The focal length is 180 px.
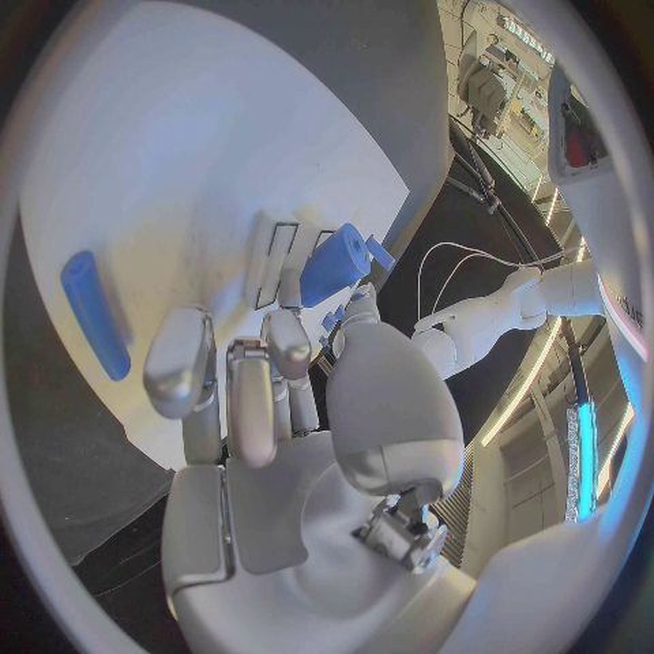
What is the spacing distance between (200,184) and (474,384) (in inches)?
46.60

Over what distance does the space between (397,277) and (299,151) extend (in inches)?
27.32

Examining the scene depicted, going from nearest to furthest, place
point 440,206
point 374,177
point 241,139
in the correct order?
point 241,139
point 374,177
point 440,206

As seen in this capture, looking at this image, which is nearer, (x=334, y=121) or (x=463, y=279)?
(x=334, y=121)

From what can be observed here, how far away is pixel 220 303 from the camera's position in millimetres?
108

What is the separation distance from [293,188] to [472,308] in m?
0.366

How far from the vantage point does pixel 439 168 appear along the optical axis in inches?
12.57

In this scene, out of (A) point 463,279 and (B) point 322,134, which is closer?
(B) point 322,134

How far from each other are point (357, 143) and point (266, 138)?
7.8 centimetres

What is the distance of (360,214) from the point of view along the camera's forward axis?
0.592 ft

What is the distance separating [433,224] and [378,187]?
56.3 centimetres

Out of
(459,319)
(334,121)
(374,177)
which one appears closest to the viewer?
(334,121)

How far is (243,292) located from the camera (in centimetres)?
12.0

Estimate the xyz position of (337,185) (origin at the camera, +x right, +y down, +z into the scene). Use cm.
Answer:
(1.3, -8.6, 12.5)

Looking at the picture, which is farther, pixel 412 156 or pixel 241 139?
pixel 412 156

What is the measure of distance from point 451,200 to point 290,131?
0.715m

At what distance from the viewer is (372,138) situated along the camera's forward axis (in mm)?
115

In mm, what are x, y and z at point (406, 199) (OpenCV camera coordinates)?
(152, -178, 272)

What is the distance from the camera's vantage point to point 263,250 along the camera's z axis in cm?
10.1

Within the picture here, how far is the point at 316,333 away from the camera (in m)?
0.312

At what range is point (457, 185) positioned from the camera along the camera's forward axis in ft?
1.561

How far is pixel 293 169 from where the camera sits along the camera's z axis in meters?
0.089

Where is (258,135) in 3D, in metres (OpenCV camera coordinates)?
(-0.028, -0.068, 0.062)
